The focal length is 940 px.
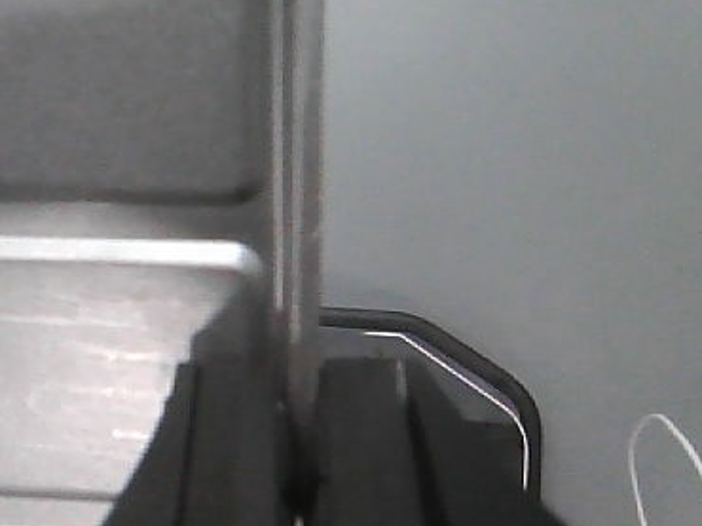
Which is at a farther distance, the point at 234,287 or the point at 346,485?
the point at 234,287

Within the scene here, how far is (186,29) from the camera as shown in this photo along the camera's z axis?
0.129m

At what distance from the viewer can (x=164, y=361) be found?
149 millimetres

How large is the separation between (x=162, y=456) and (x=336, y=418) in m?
0.020

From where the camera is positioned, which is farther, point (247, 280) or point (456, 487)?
point (247, 280)

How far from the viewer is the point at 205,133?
0.136m

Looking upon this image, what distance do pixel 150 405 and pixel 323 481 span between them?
62mm

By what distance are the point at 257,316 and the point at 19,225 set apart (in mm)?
40

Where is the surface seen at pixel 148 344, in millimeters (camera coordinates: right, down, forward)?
(-32, 13, 147)

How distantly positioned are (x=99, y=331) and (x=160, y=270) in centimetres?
1.6

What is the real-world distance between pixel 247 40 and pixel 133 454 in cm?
7.4

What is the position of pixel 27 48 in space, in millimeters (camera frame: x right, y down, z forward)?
(-47, -31, 131)

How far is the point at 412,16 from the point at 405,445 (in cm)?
85.6

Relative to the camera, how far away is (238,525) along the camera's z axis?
0.090 meters

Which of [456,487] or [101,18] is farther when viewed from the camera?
[101,18]

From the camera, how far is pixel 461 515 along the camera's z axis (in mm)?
88

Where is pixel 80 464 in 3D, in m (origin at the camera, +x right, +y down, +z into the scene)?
(-0.046, 0.034, 0.161)

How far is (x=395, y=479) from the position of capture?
0.100 metres

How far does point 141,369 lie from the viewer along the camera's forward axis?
15.0 cm

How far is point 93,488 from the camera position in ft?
0.538

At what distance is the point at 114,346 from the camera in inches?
5.86
